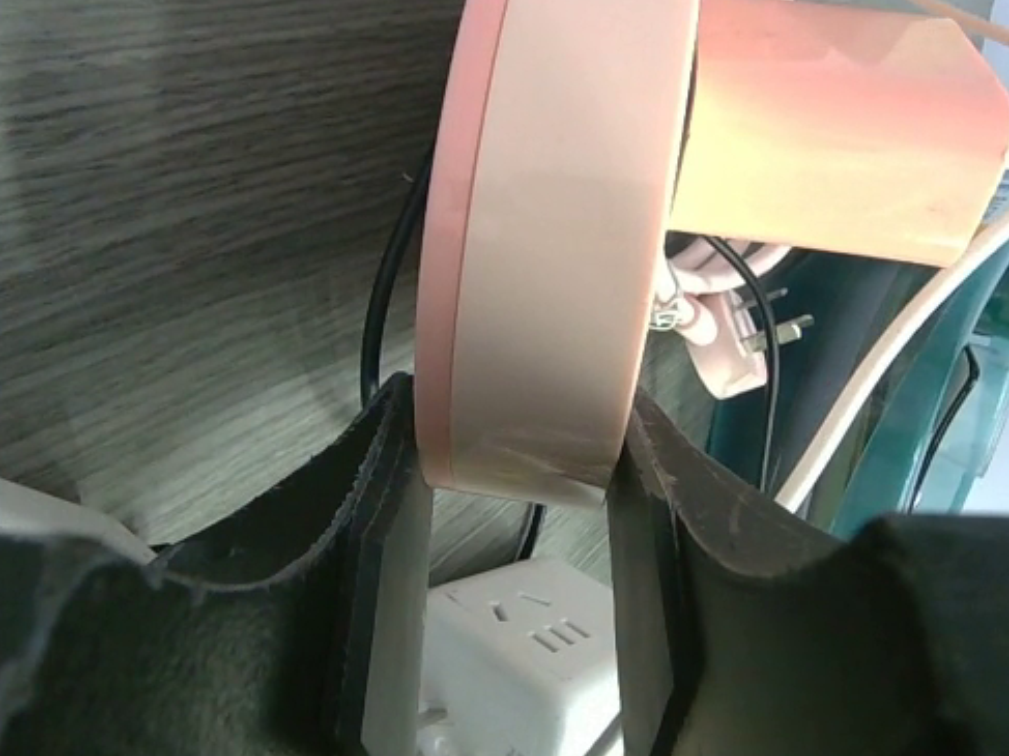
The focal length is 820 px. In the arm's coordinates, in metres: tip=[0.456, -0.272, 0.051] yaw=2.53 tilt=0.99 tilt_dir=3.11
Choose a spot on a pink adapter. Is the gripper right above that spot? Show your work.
Pink adapter: pixel (626, 104)
Going straight down, the gripper lands at: (383, 336)
Gap right in the picture ≈ -0.019 m, after correcting for the viewing angle (in raw pixels, the point is right of the landing spot)
Gap up in the picture ≈ 0.058 m
Picture right, in the arm's axes = (cos(yaw), sin(yaw)) = (cos(2.53), sin(2.53)) = (-0.819, 0.574)
Picture up, in the arm's axes = (-sin(yaw), cos(yaw)) = (-0.574, -0.819)
Move = gap right · picture right + gap up · picture up = -0.019 · (-0.819, 0.574) + 0.058 · (-0.574, -0.819) = (-0.018, -0.058) m
New position = tip + move = (0.456, -0.272) + (-0.018, -0.058) = (0.438, -0.330) m
Length of the move = √((-0.018)² + (-0.058)²) = 0.061 m
Lined up (within 0.02 m)? 0.061 ≥ 0.02, so no
